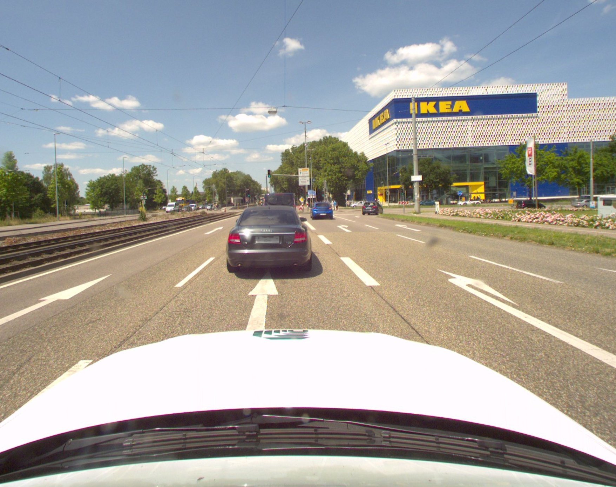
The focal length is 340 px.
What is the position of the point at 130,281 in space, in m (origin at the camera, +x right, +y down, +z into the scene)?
(-3.51, 0.73, 6.49)

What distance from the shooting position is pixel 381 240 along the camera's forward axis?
12930 millimetres

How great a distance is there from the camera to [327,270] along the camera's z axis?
7.49m

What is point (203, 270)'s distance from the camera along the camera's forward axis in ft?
24.7

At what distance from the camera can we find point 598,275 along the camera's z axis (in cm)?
724

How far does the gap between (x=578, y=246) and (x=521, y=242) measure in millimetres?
1830

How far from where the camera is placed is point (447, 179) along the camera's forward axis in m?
79.4

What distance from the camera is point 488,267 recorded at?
26.2ft

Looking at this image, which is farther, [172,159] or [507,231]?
[172,159]

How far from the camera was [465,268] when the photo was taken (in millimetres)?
7872

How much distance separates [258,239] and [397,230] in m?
12.1

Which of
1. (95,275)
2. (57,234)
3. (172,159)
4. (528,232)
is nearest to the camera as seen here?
(95,275)

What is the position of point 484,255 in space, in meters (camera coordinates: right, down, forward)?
(4.59, 0.26, 9.60)

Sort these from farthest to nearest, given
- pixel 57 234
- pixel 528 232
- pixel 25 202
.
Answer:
pixel 25 202
pixel 57 234
pixel 528 232

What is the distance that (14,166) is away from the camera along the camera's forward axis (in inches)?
1380

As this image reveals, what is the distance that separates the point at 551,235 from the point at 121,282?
43.1 feet

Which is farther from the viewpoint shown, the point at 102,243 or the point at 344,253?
the point at 102,243

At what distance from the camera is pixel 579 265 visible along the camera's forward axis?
27.1 ft

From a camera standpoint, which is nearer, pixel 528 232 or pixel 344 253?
pixel 344 253

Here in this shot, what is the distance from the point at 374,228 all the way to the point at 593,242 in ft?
29.3

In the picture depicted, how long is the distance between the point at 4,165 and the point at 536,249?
47.7 meters

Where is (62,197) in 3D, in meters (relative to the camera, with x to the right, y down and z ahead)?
(-36.85, -6.70, 47.08)

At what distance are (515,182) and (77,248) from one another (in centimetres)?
9195
